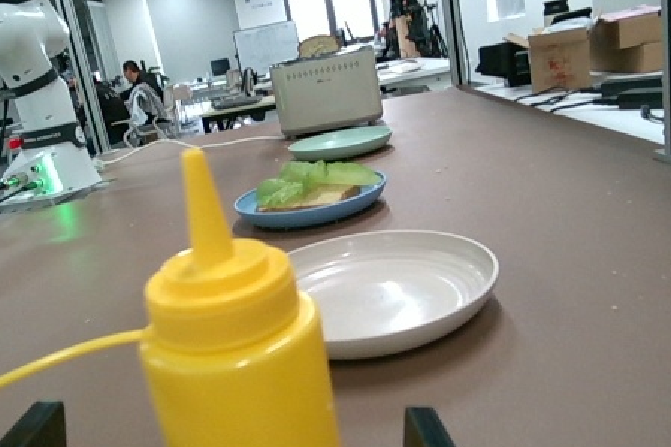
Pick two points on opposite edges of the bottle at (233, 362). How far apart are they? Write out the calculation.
Actual size ≈ 4.3 cm
Opposite edges: (147, 377), (323, 348)
Apparent size = √((323 − 147)² + (377 − 348)²) = 178 px
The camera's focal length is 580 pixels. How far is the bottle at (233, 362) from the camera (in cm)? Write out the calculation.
Depth = focal length × actual size / apparent size = 580 × 4.3 / 178 = 14.0 cm
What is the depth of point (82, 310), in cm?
55.6
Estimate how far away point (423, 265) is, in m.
0.48
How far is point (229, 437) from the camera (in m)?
0.13
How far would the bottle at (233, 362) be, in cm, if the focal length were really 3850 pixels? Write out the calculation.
Depth = focal length × actual size / apparent size = 3850 × 4.3 / 178 = 93.0 cm
